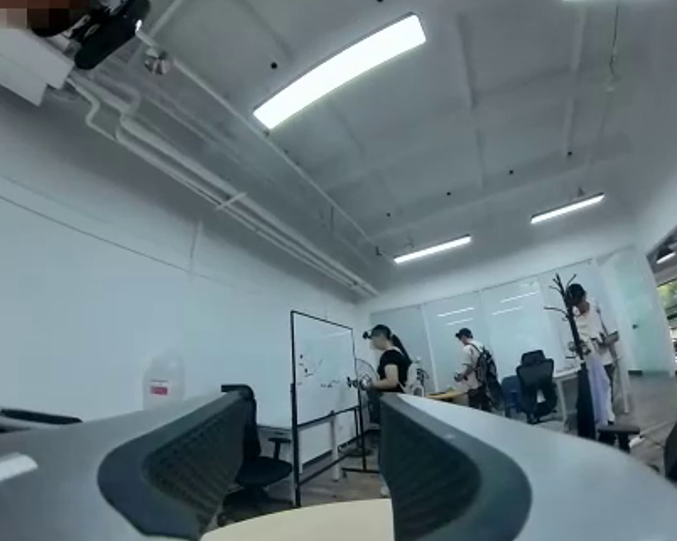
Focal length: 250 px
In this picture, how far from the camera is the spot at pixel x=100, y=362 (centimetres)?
Somewhere near 124 centimeters.

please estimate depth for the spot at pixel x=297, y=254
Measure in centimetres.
I'd say 329 centimeters.

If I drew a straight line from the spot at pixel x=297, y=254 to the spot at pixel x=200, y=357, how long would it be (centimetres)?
roughly 177 centimeters

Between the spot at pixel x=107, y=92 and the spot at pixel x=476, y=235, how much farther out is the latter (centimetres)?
347 centimeters, approximately.

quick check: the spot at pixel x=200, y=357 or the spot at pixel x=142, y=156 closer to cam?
The spot at pixel x=142, y=156 is nearer.

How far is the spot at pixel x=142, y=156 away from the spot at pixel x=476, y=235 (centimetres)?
About 514 centimeters apart.

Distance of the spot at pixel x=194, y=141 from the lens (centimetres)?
Around 225 centimeters.

